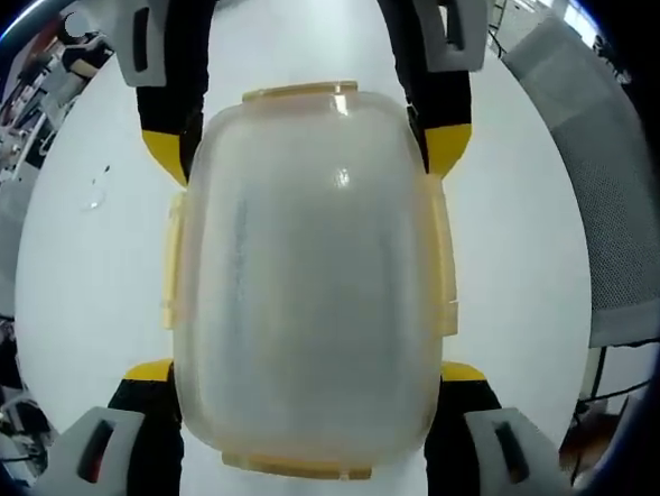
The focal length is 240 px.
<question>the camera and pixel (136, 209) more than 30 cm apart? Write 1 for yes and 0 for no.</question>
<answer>0</answer>
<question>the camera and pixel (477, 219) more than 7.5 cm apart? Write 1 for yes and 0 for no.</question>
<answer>1</answer>
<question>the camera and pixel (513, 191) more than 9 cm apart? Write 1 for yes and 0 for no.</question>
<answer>1</answer>
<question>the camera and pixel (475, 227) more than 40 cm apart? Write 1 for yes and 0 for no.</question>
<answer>0</answer>
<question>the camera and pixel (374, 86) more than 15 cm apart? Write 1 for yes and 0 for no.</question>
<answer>1</answer>
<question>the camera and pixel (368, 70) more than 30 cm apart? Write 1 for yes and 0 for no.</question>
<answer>0</answer>
